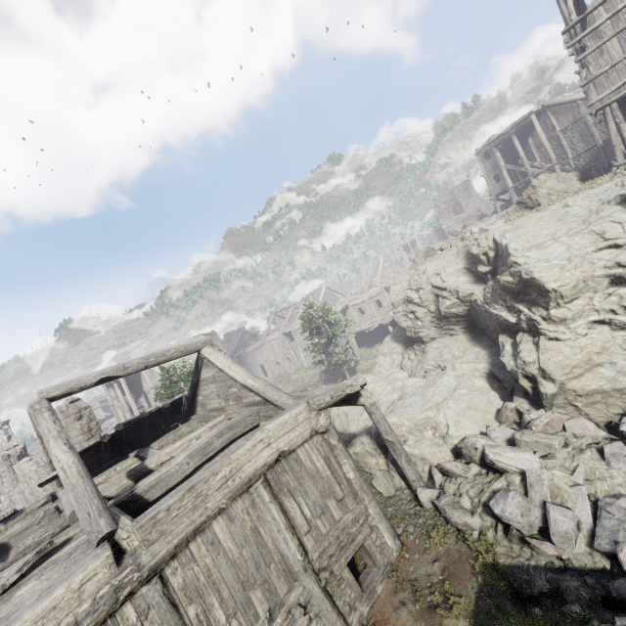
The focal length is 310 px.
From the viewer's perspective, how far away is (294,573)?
6656mm

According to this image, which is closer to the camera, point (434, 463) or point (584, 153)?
point (434, 463)

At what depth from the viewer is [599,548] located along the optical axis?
5945 mm

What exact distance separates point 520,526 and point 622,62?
18177mm

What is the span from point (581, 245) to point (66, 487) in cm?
1458

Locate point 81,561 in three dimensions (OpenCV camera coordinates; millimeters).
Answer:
(-3687, 3967, 4988)

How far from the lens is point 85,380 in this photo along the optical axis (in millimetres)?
9188

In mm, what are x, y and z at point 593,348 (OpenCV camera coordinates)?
(7841, 999, 8758)

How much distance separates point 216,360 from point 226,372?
0.72 m

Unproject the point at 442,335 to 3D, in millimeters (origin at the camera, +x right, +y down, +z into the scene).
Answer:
(6399, 1087, 15453)

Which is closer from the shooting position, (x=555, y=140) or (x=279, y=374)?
(x=555, y=140)

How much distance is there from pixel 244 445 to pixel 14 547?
7.76 m

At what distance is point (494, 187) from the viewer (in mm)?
35969

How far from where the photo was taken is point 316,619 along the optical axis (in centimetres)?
663

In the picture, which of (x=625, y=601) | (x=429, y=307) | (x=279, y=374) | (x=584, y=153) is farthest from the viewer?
(x=279, y=374)

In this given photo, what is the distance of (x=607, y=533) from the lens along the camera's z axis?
6.02m

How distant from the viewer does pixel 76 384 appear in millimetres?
9031

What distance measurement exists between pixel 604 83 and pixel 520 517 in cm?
1774

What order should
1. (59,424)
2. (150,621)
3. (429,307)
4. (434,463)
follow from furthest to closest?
(429,307), (434,463), (59,424), (150,621)

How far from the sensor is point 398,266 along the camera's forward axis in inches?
1492

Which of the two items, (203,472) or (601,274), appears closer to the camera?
(203,472)

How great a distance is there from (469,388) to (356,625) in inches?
328

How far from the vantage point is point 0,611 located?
482 cm
